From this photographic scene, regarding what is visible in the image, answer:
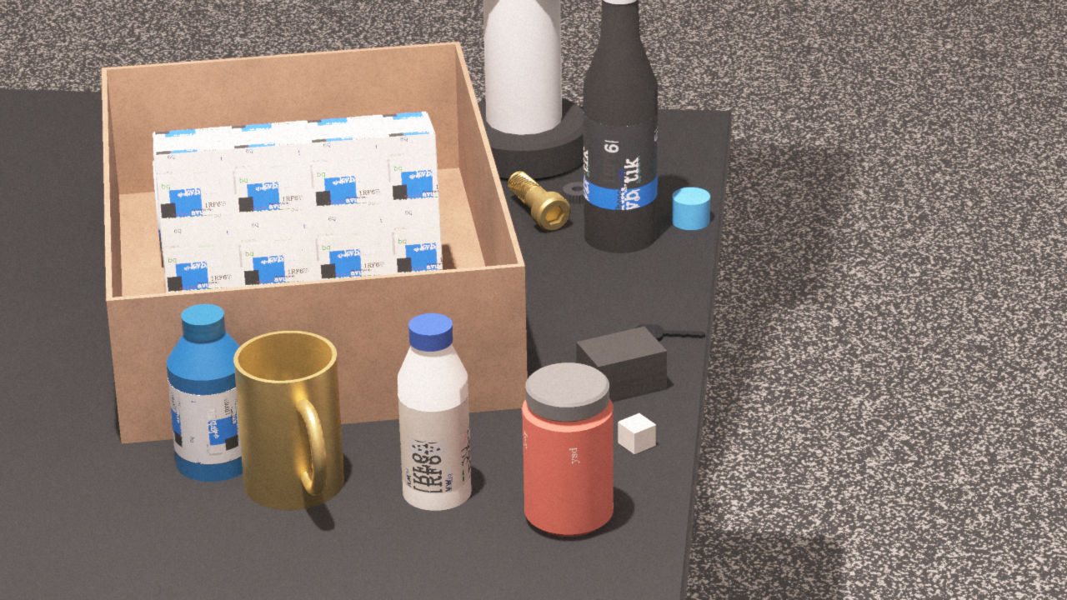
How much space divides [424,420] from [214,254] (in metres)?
0.292

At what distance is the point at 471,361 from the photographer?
205.8 cm

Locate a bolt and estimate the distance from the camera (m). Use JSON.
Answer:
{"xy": [540, 202], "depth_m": 2.313}

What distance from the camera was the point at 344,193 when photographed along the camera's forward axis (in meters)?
2.137

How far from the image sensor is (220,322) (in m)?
1.963

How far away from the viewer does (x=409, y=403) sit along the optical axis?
1930mm

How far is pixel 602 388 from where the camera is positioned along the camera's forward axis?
1896 millimetres

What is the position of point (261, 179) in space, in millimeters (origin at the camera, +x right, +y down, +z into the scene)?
(-206, -91, 2124)

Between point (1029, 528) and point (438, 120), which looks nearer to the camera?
point (438, 120)

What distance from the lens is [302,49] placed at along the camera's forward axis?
433.9cm

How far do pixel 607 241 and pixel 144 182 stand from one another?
0.407 metres

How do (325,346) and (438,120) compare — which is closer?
(325,346)

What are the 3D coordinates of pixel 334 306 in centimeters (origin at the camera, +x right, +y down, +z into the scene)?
(-14.3, 0.4, 201.9)

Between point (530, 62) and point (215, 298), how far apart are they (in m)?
0.478

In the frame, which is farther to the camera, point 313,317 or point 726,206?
point 726,206

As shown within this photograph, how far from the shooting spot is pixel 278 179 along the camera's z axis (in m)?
2.126

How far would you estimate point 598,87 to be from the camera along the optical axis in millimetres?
2228

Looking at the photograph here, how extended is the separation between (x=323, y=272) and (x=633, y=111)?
0.930 feet

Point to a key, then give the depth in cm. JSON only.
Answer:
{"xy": [662, 332], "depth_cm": 217.0}
